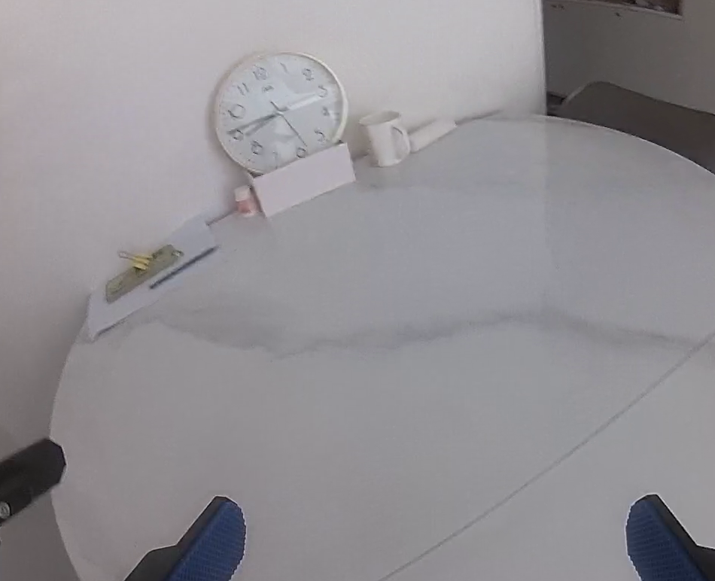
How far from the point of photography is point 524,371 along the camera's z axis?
0.45 meters

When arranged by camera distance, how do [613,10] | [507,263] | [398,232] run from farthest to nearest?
[613,10] > [398,232] > [507,263]

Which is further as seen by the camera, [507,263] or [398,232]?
[398,232]

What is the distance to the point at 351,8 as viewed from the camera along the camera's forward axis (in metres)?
0.84

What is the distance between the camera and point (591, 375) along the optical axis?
1.387ft

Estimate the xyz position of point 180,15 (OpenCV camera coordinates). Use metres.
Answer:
(-0.341, -0.515, 0.704)

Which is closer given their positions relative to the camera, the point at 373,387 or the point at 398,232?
the point at 373,387

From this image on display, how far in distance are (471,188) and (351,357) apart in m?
0.41

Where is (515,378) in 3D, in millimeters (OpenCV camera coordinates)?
(160, 87, 446)

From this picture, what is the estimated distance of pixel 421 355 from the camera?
501 mm

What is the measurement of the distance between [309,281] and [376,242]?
0.387ft

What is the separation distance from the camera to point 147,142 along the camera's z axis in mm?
800

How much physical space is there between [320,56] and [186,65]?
0.881 ft

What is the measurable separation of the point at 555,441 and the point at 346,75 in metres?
0.83

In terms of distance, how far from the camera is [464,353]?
48.9 centimetres

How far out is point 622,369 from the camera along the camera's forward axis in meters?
0.42

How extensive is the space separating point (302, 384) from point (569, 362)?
29.2 cm

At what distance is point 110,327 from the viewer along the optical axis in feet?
2.40

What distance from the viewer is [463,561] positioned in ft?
1.03

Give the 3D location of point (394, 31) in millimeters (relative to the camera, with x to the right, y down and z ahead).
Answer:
(56, -566, 898)

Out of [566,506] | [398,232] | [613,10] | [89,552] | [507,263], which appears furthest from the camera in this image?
[613,10]

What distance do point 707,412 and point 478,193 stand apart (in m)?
0.52

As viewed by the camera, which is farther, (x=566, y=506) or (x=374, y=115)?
(x=374, y=115)
